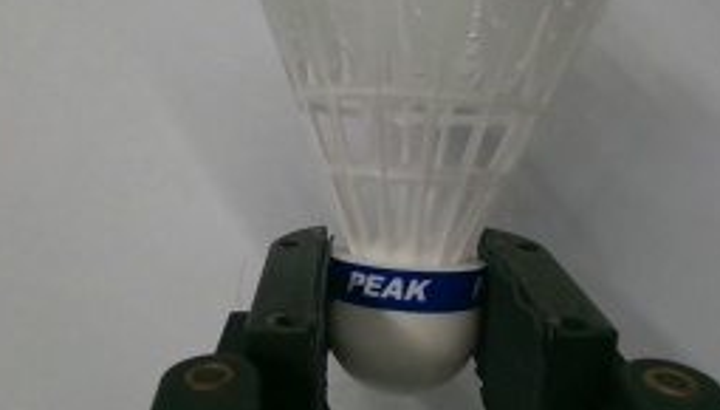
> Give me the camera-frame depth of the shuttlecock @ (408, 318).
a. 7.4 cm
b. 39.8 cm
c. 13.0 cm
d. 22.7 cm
a
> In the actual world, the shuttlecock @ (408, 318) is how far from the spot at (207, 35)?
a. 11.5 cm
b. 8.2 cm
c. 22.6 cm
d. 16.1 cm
a
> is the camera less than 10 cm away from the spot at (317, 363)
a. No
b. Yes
b
